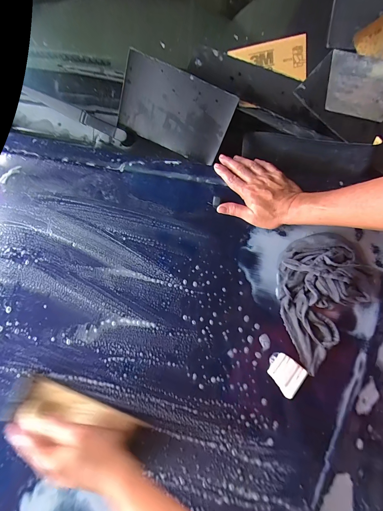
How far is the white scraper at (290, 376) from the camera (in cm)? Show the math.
Edges: (269, 358), (302, 384)
Physical span ≈ 6.9 cm
Apparent span = √((302 - 269)² + (384 - 358)²) = 42 px
Focal length ≈ 260 px
Distance from the camera = focal length · physical span / apparent span = 260 · 6.9 / 42 = 42.7 cm
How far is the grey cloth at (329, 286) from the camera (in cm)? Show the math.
Edges: (314, 233), (314, 375)
Physical span ≈ 23.8 cm
Apparent span = 375 - 233 = 142 px
Distance from the camera = focal length · physical span / apparent span = 260 · 23.8 / 142 = 43.6 cm
